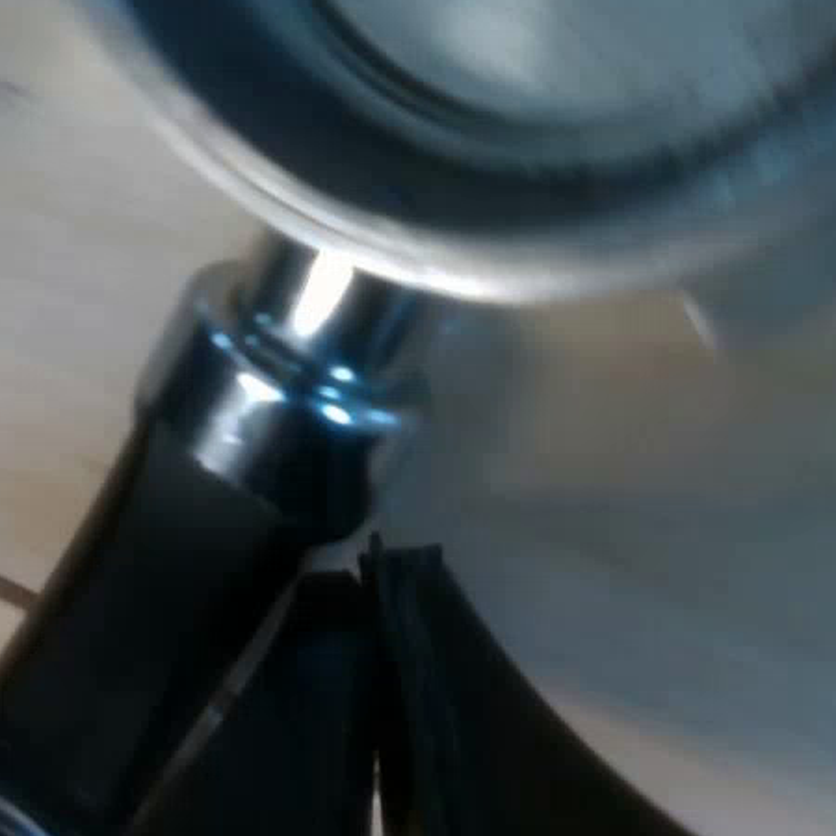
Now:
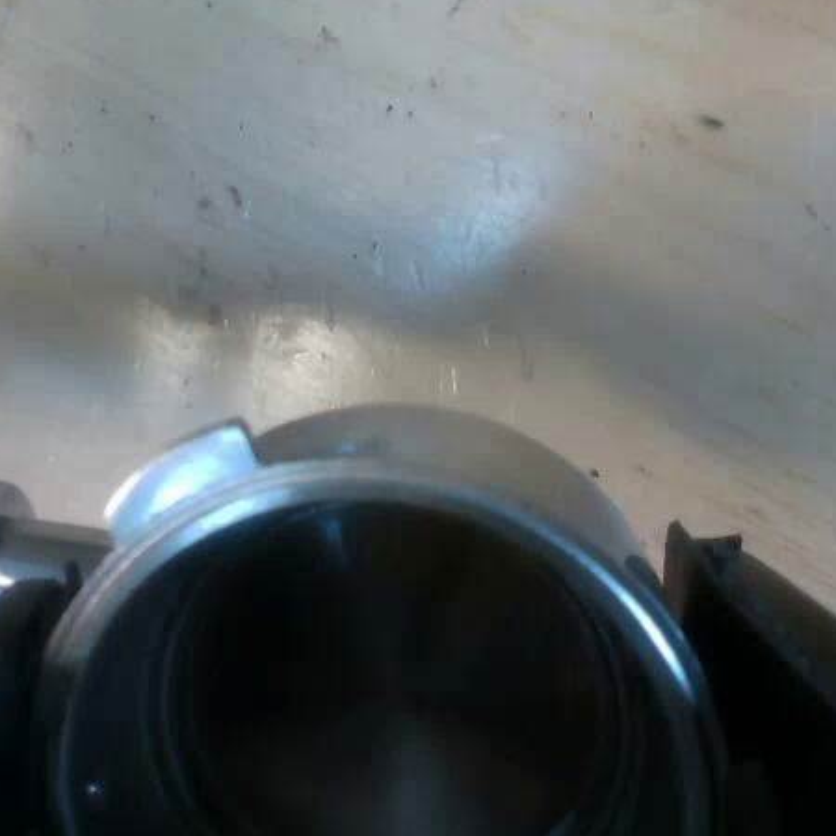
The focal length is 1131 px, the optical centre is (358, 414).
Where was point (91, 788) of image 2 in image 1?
on the gripper
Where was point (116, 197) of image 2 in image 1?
out of view
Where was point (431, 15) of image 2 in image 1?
out of view
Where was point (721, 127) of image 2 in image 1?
out of view
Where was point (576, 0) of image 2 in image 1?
out of view
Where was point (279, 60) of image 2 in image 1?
out of view
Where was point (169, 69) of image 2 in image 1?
out of view
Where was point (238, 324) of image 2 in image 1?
out of view
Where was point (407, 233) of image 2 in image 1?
out of view
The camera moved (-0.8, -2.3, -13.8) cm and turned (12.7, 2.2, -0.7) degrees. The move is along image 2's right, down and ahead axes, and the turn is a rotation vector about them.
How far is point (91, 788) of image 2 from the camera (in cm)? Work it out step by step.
In image 1: it moves with the camera, so can't triangulate
Estimated depth: about 10.7 cm
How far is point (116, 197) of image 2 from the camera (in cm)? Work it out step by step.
In image 1: out of view, so can't triangulate
Estimated depth: about 24.8 cm
